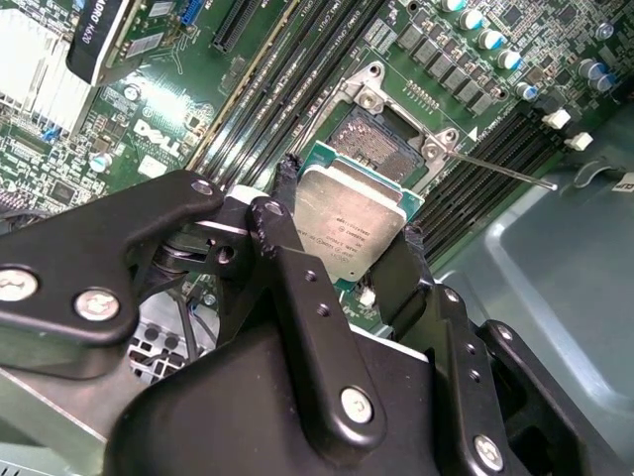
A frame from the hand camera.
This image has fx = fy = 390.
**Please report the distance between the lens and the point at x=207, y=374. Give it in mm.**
64 millimeters

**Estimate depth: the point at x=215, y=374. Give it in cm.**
6.5 centimeters

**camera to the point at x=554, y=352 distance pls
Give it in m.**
0.175 meters

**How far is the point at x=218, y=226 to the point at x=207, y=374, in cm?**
5.0 centimeters

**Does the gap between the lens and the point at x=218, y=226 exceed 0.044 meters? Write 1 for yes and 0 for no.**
1

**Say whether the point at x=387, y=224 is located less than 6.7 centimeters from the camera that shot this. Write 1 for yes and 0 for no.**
0

